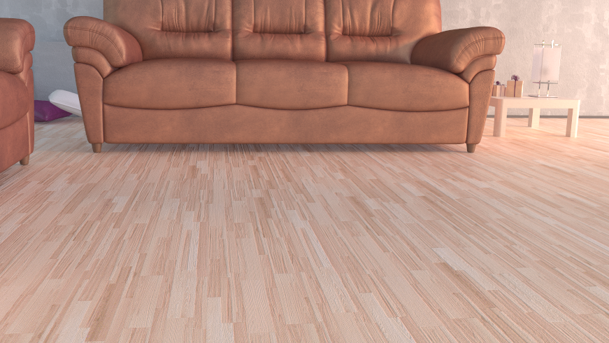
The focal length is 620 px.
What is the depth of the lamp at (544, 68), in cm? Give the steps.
Edge pixels: (552, 40), (547, 96)
True span ≈ 37.1 cm
Span in pixels = √((552 − 547)² + (96 − 40)²) = 56 px
Depth = focal length × true span / span in pixels = 620 × 37.1 / 56 = 410.8 cm
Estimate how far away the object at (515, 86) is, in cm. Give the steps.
Edge pixels: (514, 74), (514, 96)
True span ≈ 14.5 cm
Span in pixels = 96 − 74 = 22 px
Depth = focal length × true span / span in pixels = 620 × 14.5 / 22 = 408.6 cm
